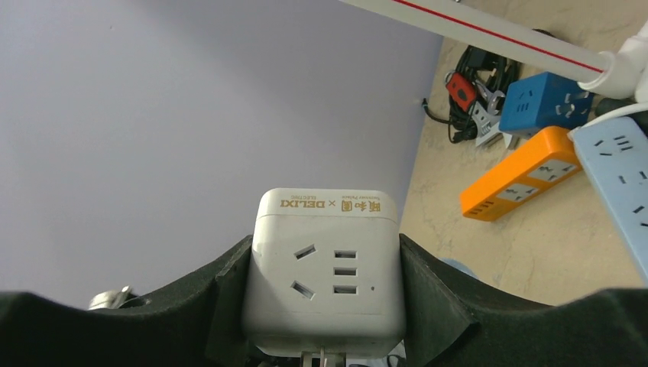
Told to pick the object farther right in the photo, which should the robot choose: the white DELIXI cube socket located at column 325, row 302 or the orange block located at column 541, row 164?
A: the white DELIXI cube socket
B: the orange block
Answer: B
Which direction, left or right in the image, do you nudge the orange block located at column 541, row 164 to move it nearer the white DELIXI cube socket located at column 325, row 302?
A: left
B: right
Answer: A
